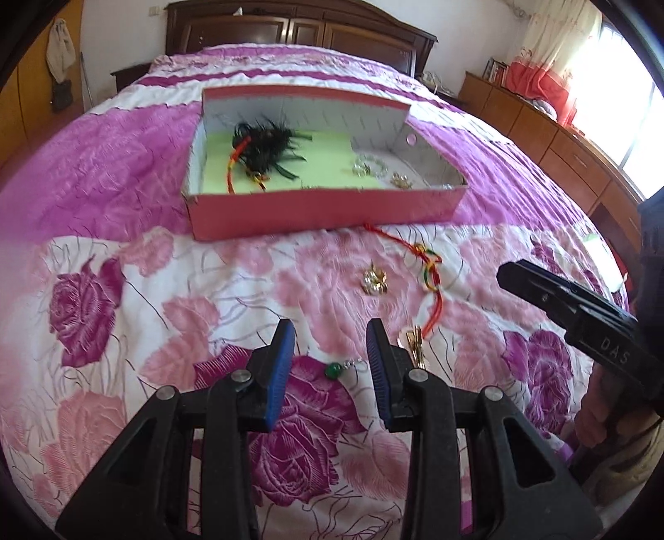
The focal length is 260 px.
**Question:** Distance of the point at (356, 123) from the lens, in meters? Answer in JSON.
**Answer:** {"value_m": 0.305}

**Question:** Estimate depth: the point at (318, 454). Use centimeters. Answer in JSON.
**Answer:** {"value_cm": 10.4}

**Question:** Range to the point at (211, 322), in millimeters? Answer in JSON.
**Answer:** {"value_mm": 140}

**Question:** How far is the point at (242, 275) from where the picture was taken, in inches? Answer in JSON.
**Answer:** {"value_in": 6.7}

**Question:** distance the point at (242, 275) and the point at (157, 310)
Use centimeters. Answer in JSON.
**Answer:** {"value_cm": 6.5}

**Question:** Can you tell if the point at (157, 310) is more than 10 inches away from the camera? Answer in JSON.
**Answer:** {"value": false}

